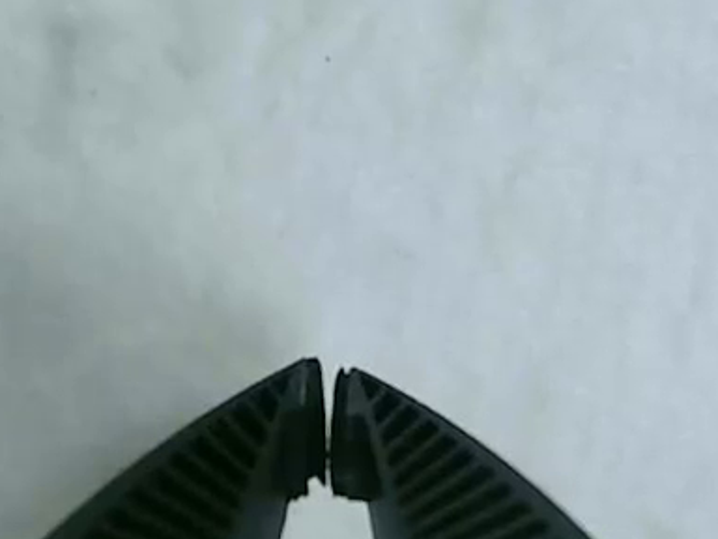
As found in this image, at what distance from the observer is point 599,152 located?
0.18 metres

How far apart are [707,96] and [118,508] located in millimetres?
149

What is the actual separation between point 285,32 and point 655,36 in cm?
8.0

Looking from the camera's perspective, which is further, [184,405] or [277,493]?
[184,405]

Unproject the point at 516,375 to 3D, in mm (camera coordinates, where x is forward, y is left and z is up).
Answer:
(175, -32, -22)

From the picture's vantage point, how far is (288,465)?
11.8 centimetres

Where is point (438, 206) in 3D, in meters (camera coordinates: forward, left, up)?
(0.171, -0.016, 0.013)

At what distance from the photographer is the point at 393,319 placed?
0.17m

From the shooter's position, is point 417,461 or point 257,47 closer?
point 417,461

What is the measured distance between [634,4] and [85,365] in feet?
0.44

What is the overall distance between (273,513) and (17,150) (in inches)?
3.32

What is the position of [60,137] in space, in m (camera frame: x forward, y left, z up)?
(0.154, 0.054, 0.024)

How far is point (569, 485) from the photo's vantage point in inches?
7.02

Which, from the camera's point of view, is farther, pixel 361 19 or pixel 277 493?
pixel 361 19

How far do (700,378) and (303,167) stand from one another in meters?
0.10

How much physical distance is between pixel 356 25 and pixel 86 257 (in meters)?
0.07

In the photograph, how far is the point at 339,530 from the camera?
0.543ft

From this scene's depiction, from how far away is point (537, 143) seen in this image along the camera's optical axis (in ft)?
0.58

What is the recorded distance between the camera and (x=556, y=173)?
17.7 centimetres

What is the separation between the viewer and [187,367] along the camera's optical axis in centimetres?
15.9

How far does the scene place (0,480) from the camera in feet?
0.49
